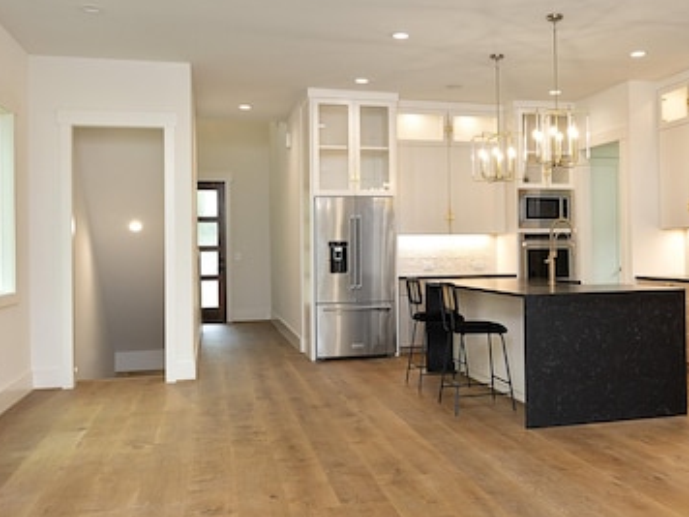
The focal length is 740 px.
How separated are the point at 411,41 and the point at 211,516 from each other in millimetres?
3915

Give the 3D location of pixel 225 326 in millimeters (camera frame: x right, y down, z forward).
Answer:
(-1768, 1016, 11463)

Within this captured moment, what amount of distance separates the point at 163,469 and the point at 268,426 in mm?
973

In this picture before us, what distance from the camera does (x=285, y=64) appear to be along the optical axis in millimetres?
6547

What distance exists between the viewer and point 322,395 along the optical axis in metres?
5.88

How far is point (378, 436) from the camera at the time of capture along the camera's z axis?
4528mm

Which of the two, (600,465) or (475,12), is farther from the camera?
(475,12)

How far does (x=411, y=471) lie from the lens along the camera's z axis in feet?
12.4

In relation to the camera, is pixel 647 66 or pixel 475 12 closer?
pixel 475 12

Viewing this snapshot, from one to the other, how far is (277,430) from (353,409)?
0.74m

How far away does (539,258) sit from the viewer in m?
7.97

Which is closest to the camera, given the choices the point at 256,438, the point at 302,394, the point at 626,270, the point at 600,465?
the point at 600,465

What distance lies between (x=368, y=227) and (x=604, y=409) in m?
3.62

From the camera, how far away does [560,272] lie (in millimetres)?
8021

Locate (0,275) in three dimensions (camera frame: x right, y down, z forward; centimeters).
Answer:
(-256, 12, 587)

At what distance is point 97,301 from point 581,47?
641 cm

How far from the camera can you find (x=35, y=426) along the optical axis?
16.9 ft

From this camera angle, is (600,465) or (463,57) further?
(463,57)

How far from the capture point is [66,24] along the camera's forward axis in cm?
548

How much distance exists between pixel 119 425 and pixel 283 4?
118 inches

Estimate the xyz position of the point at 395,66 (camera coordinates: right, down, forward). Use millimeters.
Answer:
(470, -1730, 6589)

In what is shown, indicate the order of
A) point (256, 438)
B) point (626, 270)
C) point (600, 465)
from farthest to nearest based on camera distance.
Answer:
point (626, 270) > point (256, 438) > point (600, 465)

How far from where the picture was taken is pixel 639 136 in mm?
6975
